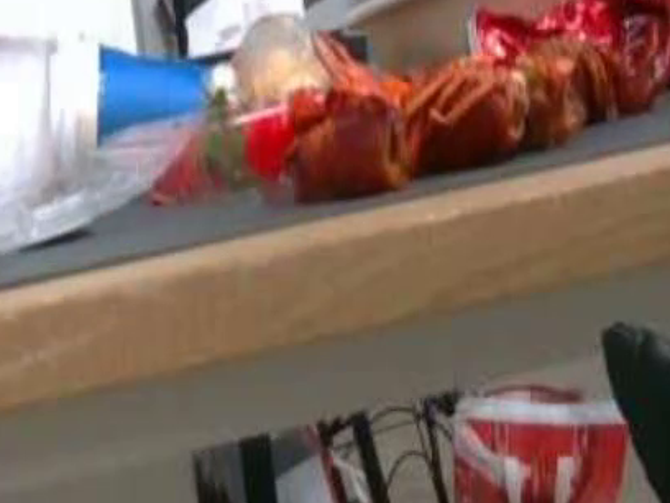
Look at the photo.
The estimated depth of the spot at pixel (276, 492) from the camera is 107.6 cm.
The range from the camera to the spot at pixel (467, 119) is 29.0 cm.
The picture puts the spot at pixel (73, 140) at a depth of 49.9 cm.
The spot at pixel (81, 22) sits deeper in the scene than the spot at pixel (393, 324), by 59.2 cm.
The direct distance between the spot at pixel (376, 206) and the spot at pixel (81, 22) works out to 66.2 cm.
